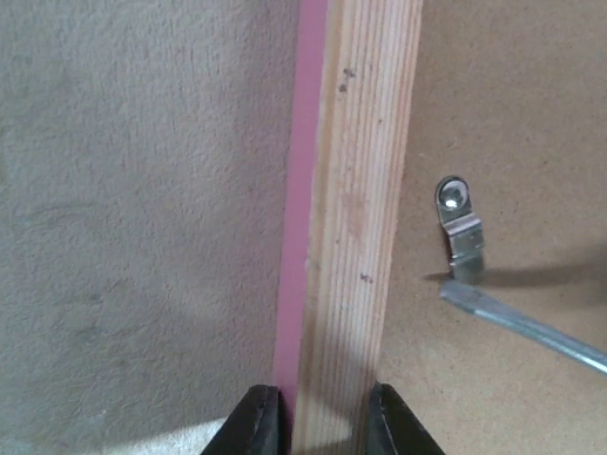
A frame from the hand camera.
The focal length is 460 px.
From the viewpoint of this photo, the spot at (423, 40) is 84 mm away.
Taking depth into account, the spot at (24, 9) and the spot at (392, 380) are 97 mm apart.
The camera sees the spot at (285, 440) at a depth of 66 mm.
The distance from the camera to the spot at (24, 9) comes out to 75 mm.
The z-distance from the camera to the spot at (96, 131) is 81 mm.
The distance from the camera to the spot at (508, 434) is 113 mm.
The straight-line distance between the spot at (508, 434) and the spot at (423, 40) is 97 mm.
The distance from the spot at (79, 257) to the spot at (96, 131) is 23 mm.
